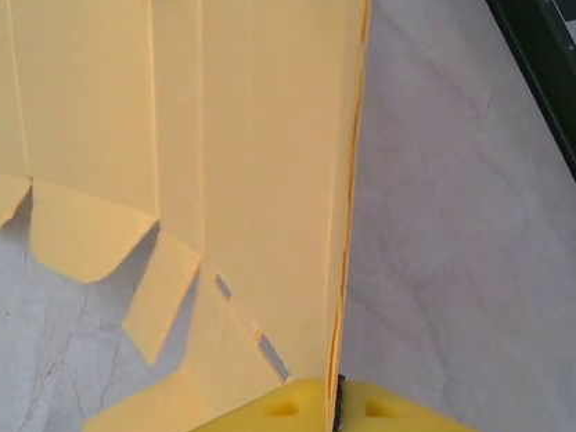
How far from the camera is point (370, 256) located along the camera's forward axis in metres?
0.346

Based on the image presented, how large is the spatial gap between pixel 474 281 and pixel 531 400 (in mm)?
84

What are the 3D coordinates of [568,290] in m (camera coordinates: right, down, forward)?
(0.197, 0.052, 0.368)

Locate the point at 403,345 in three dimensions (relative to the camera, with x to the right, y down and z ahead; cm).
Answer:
(7.2, 8.0, 33.4)

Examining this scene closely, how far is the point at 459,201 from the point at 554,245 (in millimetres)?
78

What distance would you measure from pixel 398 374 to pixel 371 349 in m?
0.022

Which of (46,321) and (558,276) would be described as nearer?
(46,321)

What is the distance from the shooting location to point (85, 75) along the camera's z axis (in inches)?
9.41

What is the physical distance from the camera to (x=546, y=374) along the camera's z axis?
34.7 cm

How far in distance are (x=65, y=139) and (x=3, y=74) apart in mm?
56

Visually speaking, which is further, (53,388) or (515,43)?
(515,43)

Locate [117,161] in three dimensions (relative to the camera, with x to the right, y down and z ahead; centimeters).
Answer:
(-7.3, -2.3, 23.9)

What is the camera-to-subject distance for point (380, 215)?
13.97 inches

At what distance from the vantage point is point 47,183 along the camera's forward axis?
0.911ft

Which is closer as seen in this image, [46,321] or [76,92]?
[76,92]

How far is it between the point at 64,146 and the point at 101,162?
29mm

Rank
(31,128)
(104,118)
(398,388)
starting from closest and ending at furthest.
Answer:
(104,118)
(31,128)
(398,388)

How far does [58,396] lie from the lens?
0.290 metres

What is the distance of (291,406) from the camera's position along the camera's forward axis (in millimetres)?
82

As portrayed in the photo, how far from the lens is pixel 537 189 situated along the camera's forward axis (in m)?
0.385

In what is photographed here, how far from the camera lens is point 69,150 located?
0.259 m

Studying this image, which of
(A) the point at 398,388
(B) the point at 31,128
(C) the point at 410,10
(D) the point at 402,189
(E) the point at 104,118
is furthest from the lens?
(C) the point at 410,10

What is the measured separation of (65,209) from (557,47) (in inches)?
13.41
